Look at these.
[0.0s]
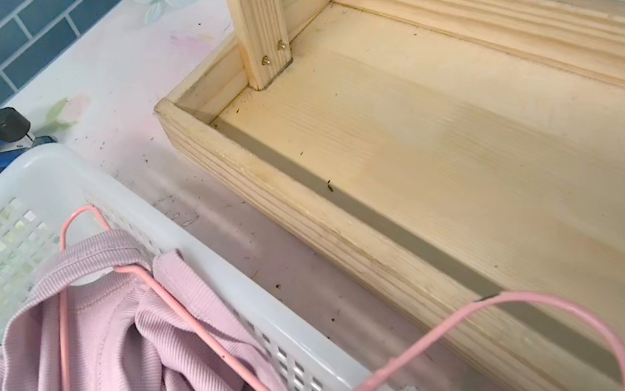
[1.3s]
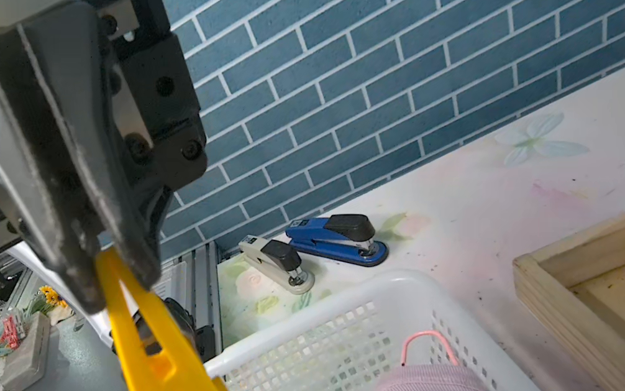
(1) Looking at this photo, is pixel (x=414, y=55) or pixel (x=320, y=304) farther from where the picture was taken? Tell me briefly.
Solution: It's pixel (x=414, y=55).
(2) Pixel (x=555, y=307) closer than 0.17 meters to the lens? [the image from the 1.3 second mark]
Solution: No
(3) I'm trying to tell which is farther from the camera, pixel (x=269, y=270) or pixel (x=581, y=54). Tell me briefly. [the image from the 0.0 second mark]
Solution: It would be pixel (x=581, y=54).
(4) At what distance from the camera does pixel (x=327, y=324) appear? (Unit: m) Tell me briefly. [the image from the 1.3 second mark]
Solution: I'd estimate 0.410 meters.
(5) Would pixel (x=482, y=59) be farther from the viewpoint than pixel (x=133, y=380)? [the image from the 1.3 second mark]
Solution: Yes
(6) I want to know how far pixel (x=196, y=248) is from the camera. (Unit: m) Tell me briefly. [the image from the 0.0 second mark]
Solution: Maybe 0.220 meters.
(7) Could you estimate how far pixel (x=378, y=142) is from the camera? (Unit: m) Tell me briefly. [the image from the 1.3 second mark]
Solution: Depth: 0.765 meters.
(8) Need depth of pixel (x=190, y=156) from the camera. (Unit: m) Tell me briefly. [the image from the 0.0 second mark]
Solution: It's 0.379 meters away.
